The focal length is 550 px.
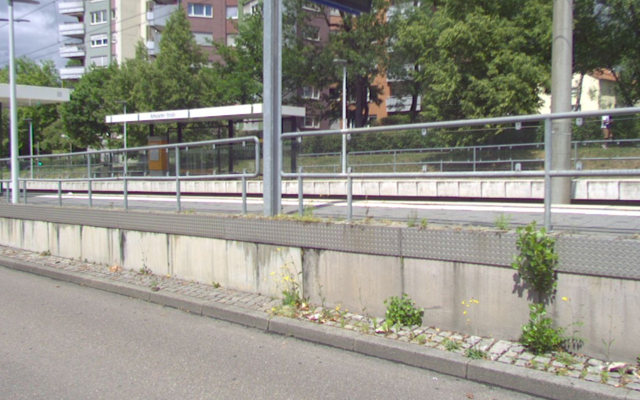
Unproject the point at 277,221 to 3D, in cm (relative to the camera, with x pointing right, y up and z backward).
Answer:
(-46, -21, -590)

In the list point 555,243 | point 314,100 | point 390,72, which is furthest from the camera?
point 314,100

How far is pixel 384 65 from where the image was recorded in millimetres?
32901

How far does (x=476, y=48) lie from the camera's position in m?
22.4

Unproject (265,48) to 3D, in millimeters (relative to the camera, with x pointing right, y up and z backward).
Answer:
(-602, 1639, -6055)

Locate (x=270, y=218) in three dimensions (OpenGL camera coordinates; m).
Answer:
(-0.54, -0.19, -6.03)

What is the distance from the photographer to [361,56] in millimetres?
34821

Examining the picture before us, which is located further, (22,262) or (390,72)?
(390,72)

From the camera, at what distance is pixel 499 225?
4.74m

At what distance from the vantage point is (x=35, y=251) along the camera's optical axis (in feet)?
32.5

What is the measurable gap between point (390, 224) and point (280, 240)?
1.35 meters

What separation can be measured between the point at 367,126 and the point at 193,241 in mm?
2879

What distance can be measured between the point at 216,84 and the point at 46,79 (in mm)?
44446

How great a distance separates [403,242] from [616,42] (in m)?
26.9

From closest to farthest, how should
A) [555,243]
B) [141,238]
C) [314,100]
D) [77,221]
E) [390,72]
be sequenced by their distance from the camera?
1. [555,243]
2. [141,238]
3. [77,221]
4. [390,72]
5. [314,100]

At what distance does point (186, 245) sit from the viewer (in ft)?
22.9

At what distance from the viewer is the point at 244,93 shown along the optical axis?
40.9 m

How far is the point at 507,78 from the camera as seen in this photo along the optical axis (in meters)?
22.0

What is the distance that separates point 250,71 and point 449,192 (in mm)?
31019

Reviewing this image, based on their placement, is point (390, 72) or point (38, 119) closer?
point (390, 72)

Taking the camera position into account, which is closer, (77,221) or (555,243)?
(555,243)

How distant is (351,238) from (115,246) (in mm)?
4353

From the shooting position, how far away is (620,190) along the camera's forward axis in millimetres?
11861
